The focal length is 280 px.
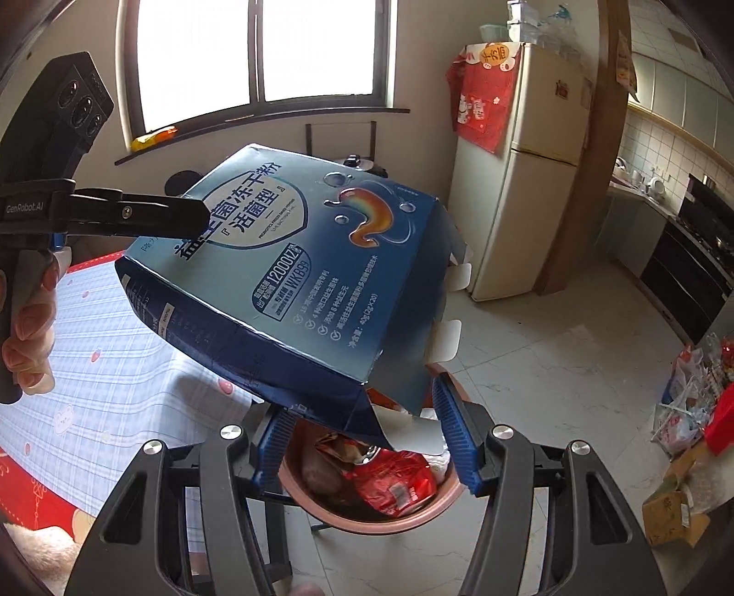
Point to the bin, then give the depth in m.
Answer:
(381, 514), 0.284 m

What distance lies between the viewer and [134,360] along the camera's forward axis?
317 millimetres

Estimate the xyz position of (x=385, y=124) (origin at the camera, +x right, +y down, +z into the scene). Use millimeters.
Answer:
(107, -959, 1268)

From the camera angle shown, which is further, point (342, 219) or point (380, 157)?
point (380, 157)

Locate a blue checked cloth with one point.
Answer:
(106,349)

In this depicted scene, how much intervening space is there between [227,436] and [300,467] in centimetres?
30.5

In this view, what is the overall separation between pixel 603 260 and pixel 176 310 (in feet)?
10.10

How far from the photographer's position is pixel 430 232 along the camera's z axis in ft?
0.43

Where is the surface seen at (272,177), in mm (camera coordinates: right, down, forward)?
(-52, -71, 140)

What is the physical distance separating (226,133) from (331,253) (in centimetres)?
141.4

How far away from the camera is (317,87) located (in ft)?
3.85

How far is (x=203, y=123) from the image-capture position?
105.8cm

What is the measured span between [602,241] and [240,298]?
278.3cm

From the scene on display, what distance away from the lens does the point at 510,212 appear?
1115 millimetres

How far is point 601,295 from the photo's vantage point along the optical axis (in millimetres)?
1607

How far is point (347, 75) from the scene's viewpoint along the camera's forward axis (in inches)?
45.93

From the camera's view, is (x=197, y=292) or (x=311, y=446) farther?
(x=311, y=446)

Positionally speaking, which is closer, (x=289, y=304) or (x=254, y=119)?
(x=289, y=304)

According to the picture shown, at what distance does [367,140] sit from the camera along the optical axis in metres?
1.31
